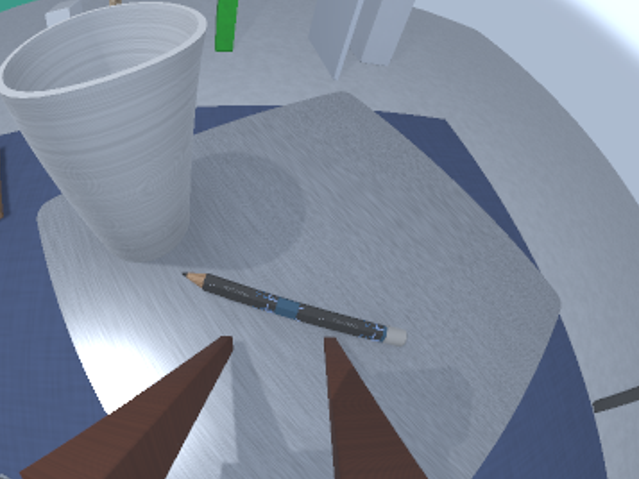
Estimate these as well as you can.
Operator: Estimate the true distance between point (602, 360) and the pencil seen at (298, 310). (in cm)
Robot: Roughly 182.4 centimetres in a straight line.
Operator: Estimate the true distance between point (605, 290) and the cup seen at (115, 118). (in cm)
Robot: Roughly 225.3 centimetres in a straight line.
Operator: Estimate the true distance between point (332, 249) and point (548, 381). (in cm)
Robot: Roughly 18.7 centimetres in a straight line.
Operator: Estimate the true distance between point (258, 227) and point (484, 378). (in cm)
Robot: Roughly 16.6 centimetres in a straight line.
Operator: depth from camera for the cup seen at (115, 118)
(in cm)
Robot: About 7.2 centimetres from the camera.
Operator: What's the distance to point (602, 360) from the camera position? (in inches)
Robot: It's about 42.1 inches away.
